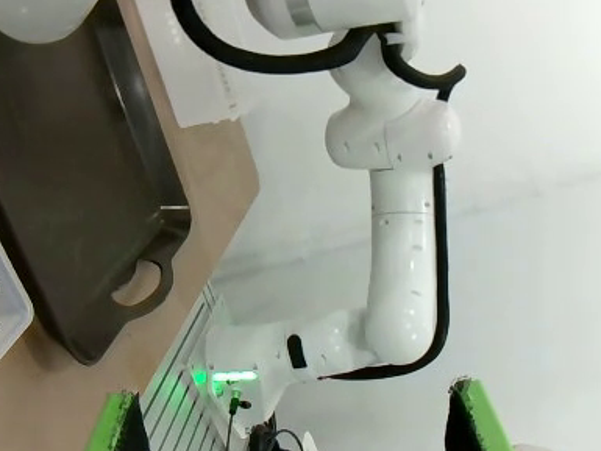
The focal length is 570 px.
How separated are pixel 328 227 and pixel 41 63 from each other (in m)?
1.387

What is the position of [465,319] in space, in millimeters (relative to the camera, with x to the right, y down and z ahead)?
(564, 317, 1849)

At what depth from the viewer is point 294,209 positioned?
176.4cm

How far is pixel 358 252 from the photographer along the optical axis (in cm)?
180.1

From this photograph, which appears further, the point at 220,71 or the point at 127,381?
the point at 220,71

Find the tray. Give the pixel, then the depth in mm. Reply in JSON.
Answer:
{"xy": [74, 158], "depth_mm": 461}

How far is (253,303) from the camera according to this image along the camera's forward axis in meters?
1.909

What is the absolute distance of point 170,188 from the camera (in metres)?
0.609

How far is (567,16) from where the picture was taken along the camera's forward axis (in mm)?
1434

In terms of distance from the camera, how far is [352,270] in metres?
1.829

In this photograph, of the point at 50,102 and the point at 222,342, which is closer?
the point at 50,102

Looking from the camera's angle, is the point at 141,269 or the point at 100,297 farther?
the point at 141,269

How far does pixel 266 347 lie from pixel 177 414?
0.197 m

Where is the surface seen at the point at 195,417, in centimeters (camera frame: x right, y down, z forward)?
(-17.6, 32.7, 91.1)

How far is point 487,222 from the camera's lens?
171.2 cm

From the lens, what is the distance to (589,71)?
148.3cm

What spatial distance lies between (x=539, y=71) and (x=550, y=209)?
43.9 centimetres

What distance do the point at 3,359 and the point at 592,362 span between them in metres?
2.037
